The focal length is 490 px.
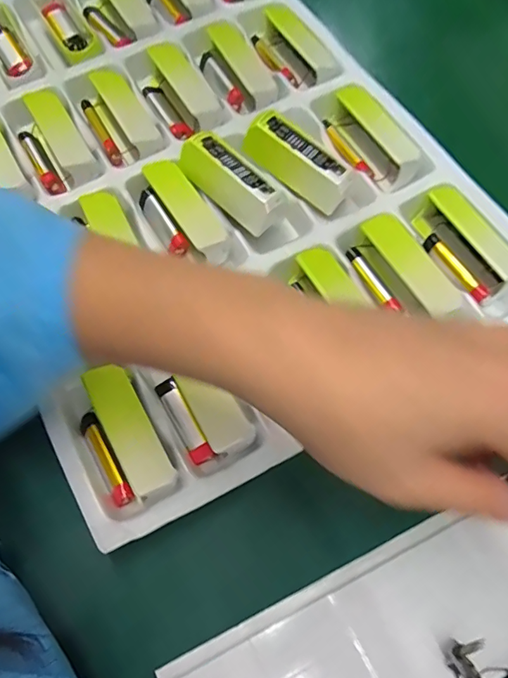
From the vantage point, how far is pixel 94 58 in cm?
41.1

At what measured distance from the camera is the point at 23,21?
0.441 metres

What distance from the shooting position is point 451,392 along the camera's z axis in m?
0.149

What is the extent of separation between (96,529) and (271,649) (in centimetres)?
11.0

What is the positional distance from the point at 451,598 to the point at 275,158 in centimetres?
28.9

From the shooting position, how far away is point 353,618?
0.789 ft

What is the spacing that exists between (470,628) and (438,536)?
47 millimetres

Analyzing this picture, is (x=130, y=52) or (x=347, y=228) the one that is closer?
(x=347, y=228)

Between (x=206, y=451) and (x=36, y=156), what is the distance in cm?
26.0

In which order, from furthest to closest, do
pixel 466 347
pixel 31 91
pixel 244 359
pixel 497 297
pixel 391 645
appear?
pixel 31 91 → pixel 497 297 → pixel 391 645 → pixel 244 359 → pixel 466 347

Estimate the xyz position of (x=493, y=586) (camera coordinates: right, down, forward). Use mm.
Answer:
(126, 130, 247)

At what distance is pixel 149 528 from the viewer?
0.240m

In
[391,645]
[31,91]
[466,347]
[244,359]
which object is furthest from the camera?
[31,91]

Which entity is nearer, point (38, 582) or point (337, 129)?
point (38, 582)

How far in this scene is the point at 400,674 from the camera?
0.745 ft

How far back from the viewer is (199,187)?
34.9cm

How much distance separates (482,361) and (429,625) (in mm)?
168

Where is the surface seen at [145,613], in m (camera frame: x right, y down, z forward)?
(-0.058, 0.147, 0.243)

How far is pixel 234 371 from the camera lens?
17.1 cm

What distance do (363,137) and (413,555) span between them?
1.012ft

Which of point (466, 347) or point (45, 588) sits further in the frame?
point (45, 588)

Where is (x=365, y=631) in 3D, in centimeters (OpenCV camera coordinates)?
(5.8, 15.1, 23.7)

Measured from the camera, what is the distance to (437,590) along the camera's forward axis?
0.803 feet
